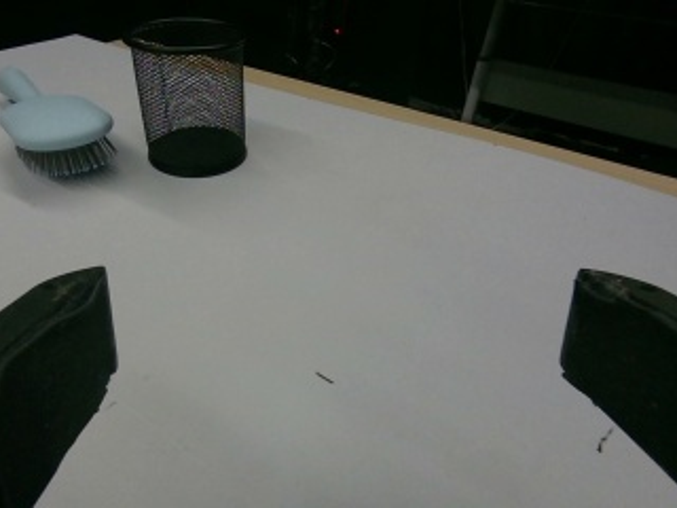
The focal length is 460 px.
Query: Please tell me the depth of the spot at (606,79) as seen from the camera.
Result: 154.5 cm
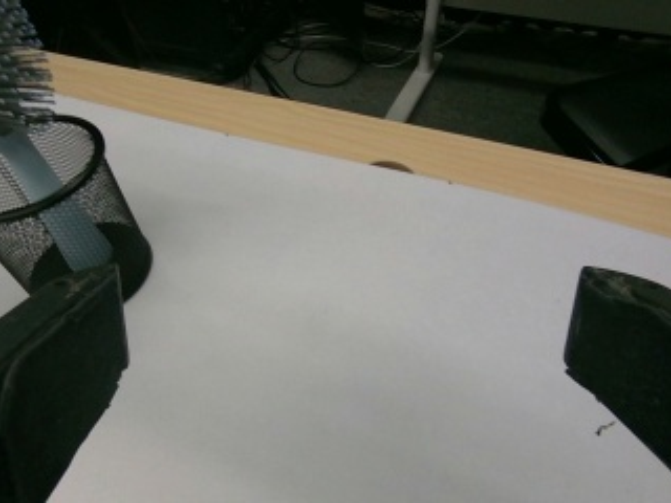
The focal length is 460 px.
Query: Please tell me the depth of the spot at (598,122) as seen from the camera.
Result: 77.4 cm
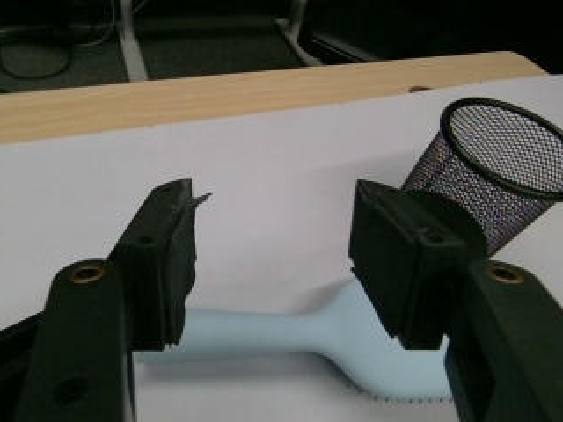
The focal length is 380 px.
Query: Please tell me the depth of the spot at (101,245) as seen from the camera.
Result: 24.6 cm
